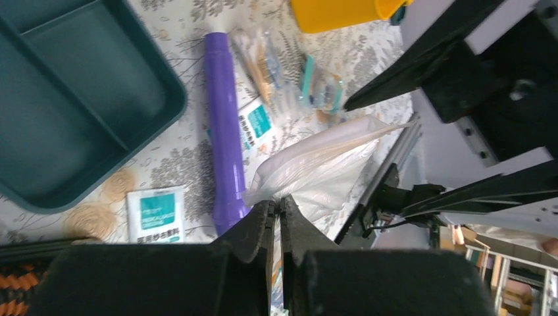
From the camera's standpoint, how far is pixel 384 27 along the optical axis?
0.617 metres

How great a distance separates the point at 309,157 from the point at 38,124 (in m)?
0.215

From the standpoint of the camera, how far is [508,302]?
3.227 m

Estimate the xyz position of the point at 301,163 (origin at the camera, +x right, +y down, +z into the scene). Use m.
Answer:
(0.010, 0.001, 0.137)

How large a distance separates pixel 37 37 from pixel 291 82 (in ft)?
0.955

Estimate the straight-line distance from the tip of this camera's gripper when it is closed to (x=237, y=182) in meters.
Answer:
0.176

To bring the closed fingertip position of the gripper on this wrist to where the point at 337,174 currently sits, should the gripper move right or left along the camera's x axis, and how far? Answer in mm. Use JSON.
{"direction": "right", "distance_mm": 33}

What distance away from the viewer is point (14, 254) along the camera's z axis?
7.46 inches

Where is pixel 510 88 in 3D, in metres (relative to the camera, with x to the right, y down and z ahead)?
(0.151, -0.048, 0.183)

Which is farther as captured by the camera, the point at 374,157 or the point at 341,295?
the point at 374,157

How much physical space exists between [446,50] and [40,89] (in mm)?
296

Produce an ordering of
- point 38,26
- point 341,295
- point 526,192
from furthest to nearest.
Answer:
point 38,26
point 526,192
point 341,295

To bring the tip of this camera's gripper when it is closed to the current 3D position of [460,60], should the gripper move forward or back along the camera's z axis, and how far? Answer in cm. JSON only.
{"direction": "forward", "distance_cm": 4.8}

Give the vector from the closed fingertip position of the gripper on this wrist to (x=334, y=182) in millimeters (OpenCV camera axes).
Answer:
(31, -7, 4)

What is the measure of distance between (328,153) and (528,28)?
0.151 meters

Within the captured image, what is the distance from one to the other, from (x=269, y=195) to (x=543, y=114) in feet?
0.559

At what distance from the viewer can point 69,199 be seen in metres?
0.215

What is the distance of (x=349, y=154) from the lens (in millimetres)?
148

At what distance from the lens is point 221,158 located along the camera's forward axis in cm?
31.0

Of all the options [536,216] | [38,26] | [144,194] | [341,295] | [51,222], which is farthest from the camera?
[536,216]

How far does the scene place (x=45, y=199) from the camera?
22.0cm

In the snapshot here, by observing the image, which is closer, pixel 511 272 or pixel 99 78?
pixel 99 78

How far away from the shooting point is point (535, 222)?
430 mm

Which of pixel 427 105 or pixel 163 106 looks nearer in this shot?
pixel 163 106

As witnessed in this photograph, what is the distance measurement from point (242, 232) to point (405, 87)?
0.599ft

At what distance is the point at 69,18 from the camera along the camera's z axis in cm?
22.2

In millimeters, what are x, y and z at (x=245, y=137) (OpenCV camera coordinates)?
(-45, -29, 362)
